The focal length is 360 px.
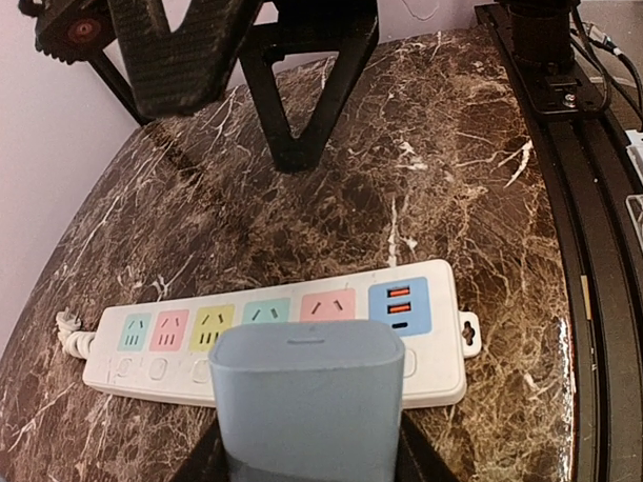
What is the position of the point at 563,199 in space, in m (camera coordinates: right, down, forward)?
(0.171, -0.029, 0.214)

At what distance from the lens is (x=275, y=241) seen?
0.30 metres

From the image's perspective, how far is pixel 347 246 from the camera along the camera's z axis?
26.7 cm

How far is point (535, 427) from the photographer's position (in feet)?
0.48

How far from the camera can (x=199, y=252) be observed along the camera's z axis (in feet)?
1.10

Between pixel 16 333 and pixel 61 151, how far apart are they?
35.7 cm

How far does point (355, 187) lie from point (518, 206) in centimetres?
13.5

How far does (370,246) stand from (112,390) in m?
0.24

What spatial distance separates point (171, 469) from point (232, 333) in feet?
0.67

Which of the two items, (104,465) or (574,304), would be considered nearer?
(574,304)

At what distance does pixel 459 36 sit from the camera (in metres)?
0.40

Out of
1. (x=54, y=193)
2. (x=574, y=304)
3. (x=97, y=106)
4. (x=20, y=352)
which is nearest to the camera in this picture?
(x=574, y=304)

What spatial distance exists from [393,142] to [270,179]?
12.6cm

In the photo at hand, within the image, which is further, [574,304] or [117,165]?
[117,165]

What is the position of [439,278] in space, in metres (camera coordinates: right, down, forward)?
(0.064, 0.020, 0.189)

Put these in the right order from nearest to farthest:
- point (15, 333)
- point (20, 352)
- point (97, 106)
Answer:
point (20, 352), point (15, 333), point (97, 106)

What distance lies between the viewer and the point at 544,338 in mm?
171

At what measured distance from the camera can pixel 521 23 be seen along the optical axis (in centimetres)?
26.1

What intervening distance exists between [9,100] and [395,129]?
0.67m

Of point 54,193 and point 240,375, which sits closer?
point 240,375

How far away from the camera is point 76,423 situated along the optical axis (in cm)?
26.3

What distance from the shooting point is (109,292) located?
14.24 inches

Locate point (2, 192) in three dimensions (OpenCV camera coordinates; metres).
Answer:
(-0.552, -0.085, 0.450)
